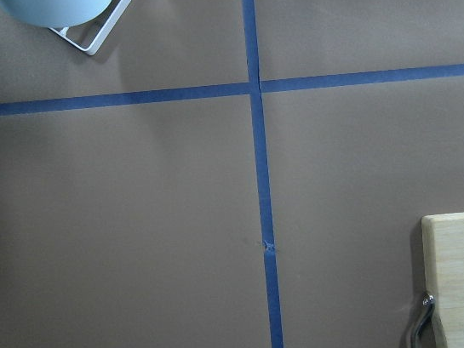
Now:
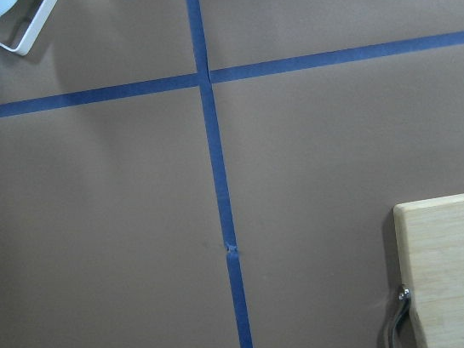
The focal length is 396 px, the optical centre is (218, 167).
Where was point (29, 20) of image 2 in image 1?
[100, 24]
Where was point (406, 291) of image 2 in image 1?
[431, 297]
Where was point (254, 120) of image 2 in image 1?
[298, 129]
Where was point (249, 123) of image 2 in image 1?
[294, 131]
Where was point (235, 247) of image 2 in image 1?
[272, 245]
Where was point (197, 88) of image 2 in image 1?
[248, 96]
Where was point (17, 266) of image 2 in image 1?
[68, 249]
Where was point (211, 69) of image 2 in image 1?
[262, 79]
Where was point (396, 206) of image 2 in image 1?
[425, 217]
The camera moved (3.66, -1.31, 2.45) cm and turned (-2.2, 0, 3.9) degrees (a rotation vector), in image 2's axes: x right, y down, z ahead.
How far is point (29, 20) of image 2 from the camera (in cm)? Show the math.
Same point in image 1: (100, 24)
Lens distortion: small
Without the rotation = (100, 24) rotated by (2.2, 0, -3.9) degrees = (88, 15)
Disparity in x = 88 - 29 = 59 px
Pixels from centre = 88 - 218 = -130 px
Depth = (focal length · move right - pixels from centre · move ahead) / disparity = (396 · 3.66 - (-130) · 2.45) / 59 = (1449.36 - (-318.5)) / 59 = 1767.86 / 59 = 30.0 cm
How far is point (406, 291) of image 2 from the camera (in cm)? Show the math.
Same point in image 1: (431, 297)
Lens distortion: small
Without the rotation = (431, 297) rotated by (2.2, 0, -3.9) degrees = (436, 266)
Disparity in x = 436 - 406 = 30 px
Pixels from centre = 436 - 218 = 218 px
Depth = (focal length · move right - pixels from centre · move ahead) / disparity = (396 · 3.66 - 218 · 2.45) / 30 = (1449.36 - 534.1) / 30 = 915.26 / 30 = 30.5 cm
